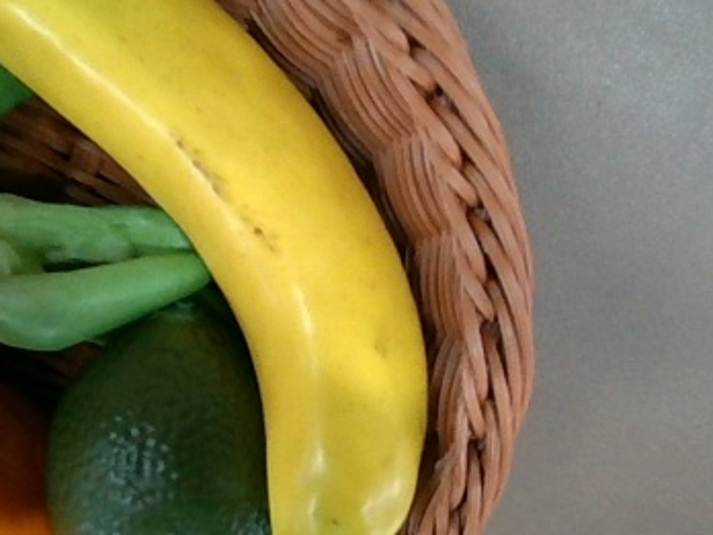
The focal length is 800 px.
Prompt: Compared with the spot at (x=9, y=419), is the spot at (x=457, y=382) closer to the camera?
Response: yes

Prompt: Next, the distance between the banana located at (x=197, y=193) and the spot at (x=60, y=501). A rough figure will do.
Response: 77 mm

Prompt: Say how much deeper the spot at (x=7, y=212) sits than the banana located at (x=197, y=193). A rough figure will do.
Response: 25 mm

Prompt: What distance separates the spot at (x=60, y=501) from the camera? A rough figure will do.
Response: 176 mm

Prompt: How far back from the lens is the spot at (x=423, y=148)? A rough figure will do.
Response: 158 mm

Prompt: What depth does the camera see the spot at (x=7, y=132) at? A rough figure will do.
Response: 214 mm

